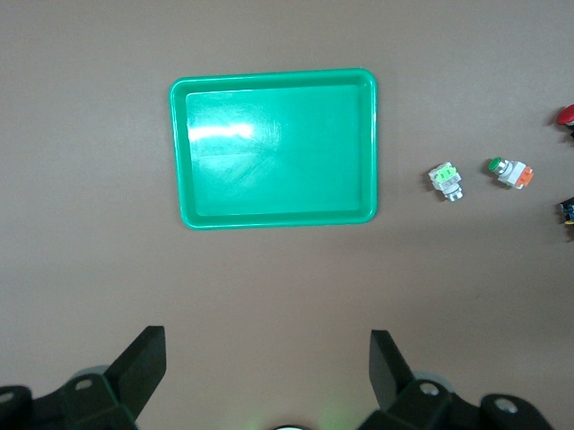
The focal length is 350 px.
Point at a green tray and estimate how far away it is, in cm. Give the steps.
Pixel: (275, 148)
Opposite edges: (175, 154), (375, 145)
Span in the image = sqrt((375 - 175)^2 + (154 - 145)^2) = 200 px
Actual span: about 33.4 cm
Depth = focal length * actual span / span in the image = 350 * 33.4 / 200 = 58.5 cm
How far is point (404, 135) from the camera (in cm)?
59.1
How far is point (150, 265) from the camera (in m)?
0.639
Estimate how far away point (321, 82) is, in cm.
56.9
